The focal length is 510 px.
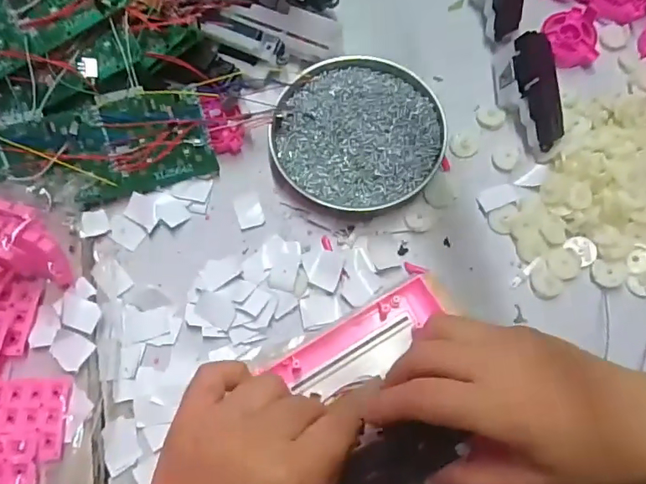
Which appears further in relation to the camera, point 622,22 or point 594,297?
point 622,22

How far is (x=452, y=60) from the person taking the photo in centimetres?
44.6

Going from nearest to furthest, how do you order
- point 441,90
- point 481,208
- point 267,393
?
point 267,393, point 481,208, point 441,90

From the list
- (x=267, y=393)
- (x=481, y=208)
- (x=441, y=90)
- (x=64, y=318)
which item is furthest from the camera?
(x=441, y=90)

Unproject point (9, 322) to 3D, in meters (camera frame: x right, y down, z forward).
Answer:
(-0.211, 0.055, 0.349)

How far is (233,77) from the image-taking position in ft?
1.361

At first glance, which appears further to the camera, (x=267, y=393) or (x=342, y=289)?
(x=342, y=289)

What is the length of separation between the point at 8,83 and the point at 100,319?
183 millimetres

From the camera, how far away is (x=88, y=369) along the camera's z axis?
353 millimetres

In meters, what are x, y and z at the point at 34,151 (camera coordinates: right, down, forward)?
(-0.209, -0.066, 0.375)

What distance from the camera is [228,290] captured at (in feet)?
1.231

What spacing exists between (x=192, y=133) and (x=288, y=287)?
0.141 m

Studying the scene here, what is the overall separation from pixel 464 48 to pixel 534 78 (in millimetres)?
77

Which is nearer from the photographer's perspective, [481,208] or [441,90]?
[481,208]

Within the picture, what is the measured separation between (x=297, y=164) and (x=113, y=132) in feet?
0.460

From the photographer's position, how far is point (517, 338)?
0.259 m

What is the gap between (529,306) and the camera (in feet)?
1.213

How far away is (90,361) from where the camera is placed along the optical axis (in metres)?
0.357

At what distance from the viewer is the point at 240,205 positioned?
0.404m

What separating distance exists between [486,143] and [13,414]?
396mm

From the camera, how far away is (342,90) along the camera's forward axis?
40.9 centimetres

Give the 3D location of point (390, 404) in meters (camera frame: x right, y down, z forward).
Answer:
(0.034, 0.081, 0.253)

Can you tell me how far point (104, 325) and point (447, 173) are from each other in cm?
28.6
